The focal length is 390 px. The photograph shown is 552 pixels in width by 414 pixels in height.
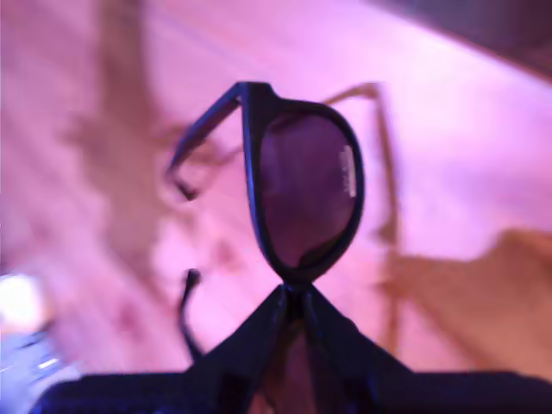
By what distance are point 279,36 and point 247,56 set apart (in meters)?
0.023

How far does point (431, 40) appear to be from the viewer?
13.6 cm

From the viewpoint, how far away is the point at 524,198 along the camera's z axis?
13.2cm

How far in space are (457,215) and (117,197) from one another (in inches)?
11.03

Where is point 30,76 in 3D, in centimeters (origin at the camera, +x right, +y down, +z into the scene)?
(-24.8, -13.3, 38.5)

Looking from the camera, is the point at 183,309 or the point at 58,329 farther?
the point at 58,329

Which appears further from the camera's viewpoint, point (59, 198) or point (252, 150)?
point (59, 198)

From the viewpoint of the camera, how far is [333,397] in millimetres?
84

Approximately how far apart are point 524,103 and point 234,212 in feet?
0.520

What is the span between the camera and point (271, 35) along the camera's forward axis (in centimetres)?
18.1

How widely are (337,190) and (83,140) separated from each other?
30.2cm

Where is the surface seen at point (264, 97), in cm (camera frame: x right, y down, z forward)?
(-0.5, -3.4, 11.7)

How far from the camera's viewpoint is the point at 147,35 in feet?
0.790

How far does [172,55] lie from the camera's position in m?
0.231

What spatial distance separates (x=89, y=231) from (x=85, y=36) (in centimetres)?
19.5

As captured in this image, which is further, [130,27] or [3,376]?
[3,376]

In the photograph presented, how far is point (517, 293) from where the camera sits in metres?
0.142

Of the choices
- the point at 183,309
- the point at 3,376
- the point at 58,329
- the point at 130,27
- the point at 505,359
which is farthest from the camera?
the point at 58,329

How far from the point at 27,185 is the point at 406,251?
1.651ft

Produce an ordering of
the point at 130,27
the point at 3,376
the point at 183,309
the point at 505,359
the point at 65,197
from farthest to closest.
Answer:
the point at 3,376
the point at 65,197
the point at 183,309
the point at 130,27
the point at 505,359

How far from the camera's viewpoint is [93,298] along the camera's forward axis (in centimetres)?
45.6

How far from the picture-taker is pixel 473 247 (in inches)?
5.82

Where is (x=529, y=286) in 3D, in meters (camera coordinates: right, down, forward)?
(0.088, 0.027, 0.139)
